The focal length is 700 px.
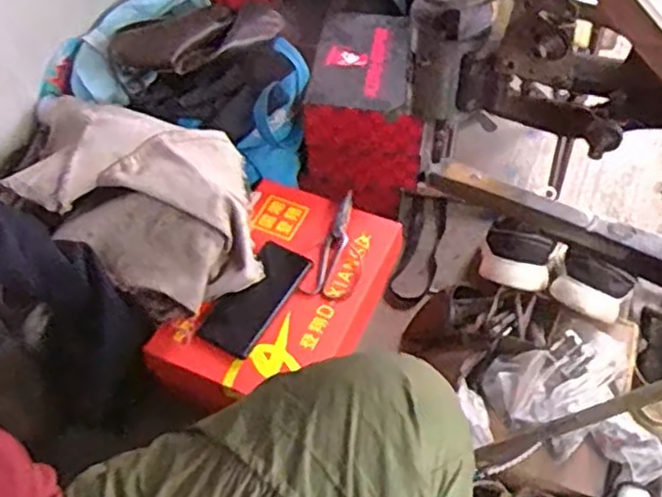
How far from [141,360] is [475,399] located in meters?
0.38

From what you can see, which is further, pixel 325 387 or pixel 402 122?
pixel 402 122

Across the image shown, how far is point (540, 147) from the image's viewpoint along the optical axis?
1.10 m

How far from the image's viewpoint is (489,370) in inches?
31.60

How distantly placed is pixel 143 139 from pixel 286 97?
19.2cm

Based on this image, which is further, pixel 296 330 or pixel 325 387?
pixel 296 330

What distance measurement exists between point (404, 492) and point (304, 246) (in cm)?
47.4

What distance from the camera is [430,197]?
3.379ft

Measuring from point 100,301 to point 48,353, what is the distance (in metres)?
0.08

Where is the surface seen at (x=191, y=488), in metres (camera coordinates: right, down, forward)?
(-0.087, 0.150, 0.435)

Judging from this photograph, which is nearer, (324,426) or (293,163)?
(324,426)

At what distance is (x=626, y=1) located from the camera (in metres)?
0.38

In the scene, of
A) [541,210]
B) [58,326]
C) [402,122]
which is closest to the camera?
[541,210]

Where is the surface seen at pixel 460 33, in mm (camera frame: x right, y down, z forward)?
(82, -137, 443)

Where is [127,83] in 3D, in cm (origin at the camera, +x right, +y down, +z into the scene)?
(-26.6, -21.6, 91.0)

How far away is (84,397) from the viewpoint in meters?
0.80

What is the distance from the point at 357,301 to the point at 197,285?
19.6 cm

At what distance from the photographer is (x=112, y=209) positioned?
0.80m

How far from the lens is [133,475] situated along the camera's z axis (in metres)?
0.45

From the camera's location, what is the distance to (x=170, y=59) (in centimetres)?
88.1

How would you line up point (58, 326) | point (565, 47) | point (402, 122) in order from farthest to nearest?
1. point (402, 122)
2. point (58, 326)
3. point (565, 47)

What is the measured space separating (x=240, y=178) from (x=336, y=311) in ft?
0.69

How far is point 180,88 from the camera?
0.89 metres
